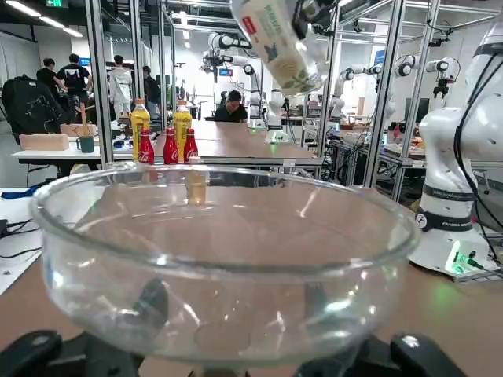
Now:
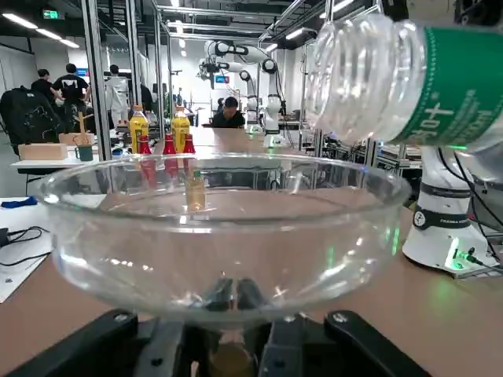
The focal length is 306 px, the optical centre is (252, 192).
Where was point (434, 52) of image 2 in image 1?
moved
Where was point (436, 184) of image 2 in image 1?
[439, 186]
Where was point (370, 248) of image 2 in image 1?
[374, 279]
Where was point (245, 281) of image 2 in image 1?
moved
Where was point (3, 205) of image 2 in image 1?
[3, 195]
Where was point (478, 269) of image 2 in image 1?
[478, 273]
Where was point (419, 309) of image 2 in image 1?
[417, 312]
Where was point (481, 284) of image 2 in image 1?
[481, 288]
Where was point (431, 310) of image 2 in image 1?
[430, 314]
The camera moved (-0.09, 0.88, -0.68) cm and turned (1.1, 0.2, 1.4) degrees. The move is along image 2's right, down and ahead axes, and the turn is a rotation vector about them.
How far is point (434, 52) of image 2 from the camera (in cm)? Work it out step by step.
Match in image 1: it moved, so can't triangulate
Depth ≈ 17.9 cm
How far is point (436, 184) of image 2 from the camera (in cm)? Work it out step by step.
Match in image 1: (439, 186)
Lens distortion: small
Without the rotation = (439, 186) rotated by (-1.1, -0.2, -1.4) degrees = (437, 187)
Disparity in y = 187 - 184 = 3 px, too small to triangulate
Depth ≈ 72.9 cm
